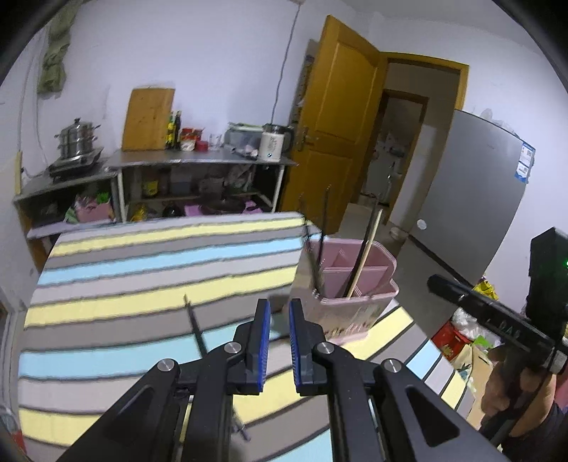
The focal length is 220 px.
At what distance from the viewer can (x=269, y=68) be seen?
126.8 centimetres

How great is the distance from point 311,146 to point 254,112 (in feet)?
1.72

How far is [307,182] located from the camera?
1.67 metres

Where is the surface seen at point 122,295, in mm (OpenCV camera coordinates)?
(-278, 82, 302)

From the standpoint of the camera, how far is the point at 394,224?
283.7 centimetres

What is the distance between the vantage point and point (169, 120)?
1113 millimetres

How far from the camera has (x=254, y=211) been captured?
149.6 centimetres

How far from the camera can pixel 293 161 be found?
1483mm

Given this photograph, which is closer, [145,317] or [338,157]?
[145,317]

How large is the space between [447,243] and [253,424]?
1127mm

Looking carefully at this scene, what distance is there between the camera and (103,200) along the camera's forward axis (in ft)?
2.82

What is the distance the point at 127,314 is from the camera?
276 mm

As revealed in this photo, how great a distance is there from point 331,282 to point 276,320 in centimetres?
11.7

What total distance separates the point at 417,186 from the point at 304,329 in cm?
305.1

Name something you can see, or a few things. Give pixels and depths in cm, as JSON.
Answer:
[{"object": "loose black chopstick", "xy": [195, 325], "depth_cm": 30.3}, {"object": "striped-cloth worktop", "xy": [142, 256], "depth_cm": 39.5}]

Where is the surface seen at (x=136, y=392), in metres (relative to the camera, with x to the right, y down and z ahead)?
(-0.047, 0.047, 0.048)

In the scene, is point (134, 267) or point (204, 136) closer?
point (134, 267)
